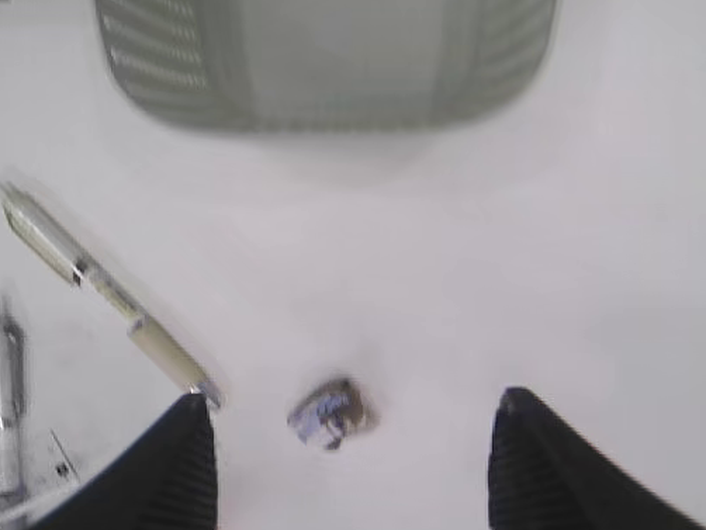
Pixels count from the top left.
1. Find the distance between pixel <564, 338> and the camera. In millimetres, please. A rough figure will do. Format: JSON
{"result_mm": 315}
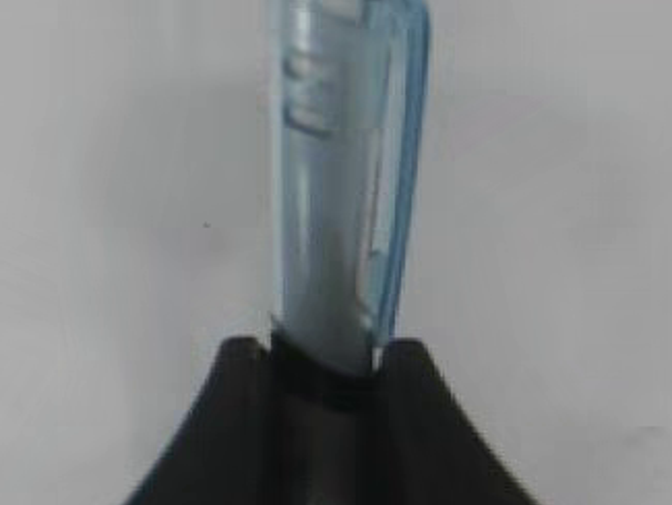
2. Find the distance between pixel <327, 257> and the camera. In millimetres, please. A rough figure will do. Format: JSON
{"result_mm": 102}
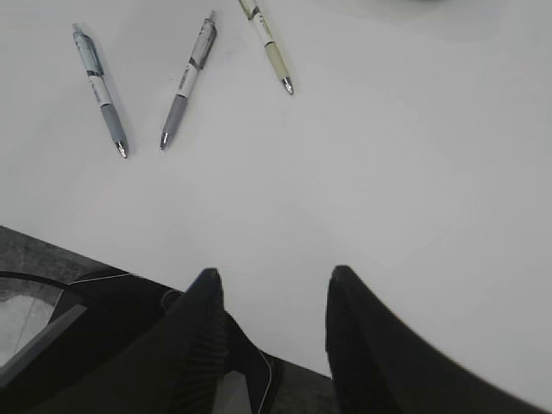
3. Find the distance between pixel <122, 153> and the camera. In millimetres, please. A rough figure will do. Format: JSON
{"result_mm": 405}
